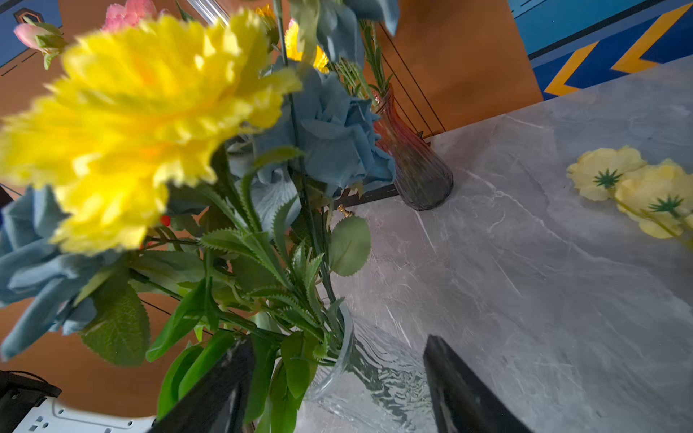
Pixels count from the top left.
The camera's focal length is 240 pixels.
Name the horizontal side of the red-tinted ribbed vase at <424, 175>, as seen in the picture, where the gripper is.
left

Need to move the gripper toward the yellow bloom at <162, 89> — which way sideways should it go?
left

Which vertical direction in the image should the gripper move in to line up with the yellow bloom at <162, 89>?
up

Does moving the gripper forward 700 millimetres result in the fingertips stopping short of the red-tinted ribbed vase at <424, 175>?
nope

From where the camera sits, is the yellow bloom at <162, 89> farther or closer than the red-tinted ribbed vase at <424, 175>?
closer

